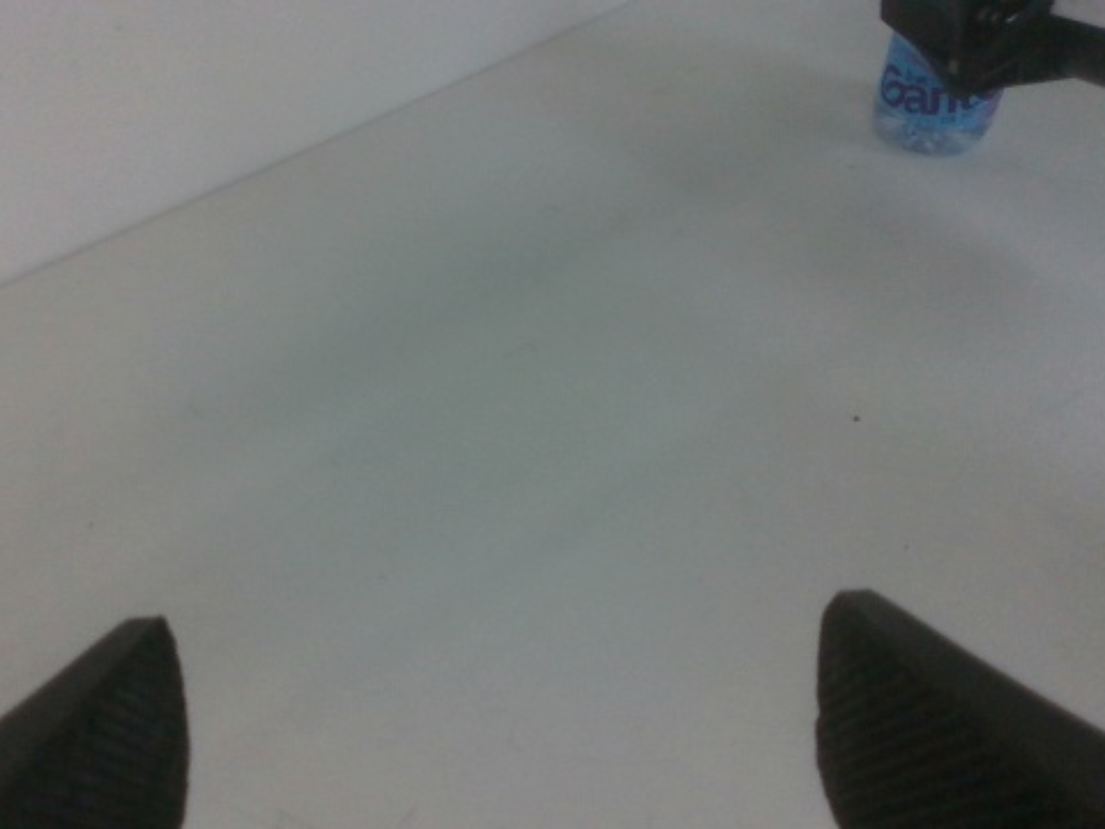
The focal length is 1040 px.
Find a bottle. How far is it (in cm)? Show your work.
Location: (933, 109)
Edges: (877, 80), (982, 138)
Size in the image = √((982 - 877)² + (138 - 80)²) = 120 px
Actual size ≈ 6.4 cm
Distance from the camera = focal length × actual size / size in the image = 1040 × 6.4 / 120 = 55.5 cm
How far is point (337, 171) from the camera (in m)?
0.626
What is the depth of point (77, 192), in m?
0.543
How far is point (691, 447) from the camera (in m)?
0.468
